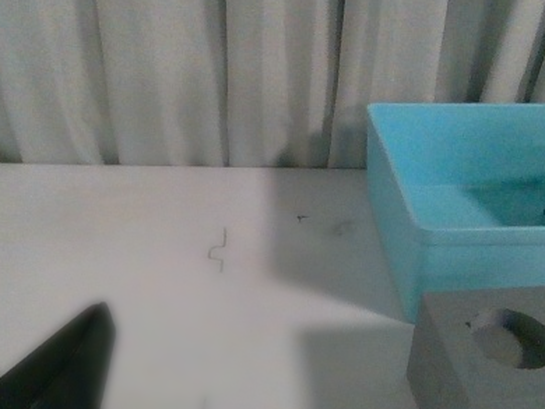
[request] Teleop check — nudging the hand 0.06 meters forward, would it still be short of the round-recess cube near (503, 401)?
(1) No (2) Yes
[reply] (2)
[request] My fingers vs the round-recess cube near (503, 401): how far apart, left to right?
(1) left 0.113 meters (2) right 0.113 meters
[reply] (2)
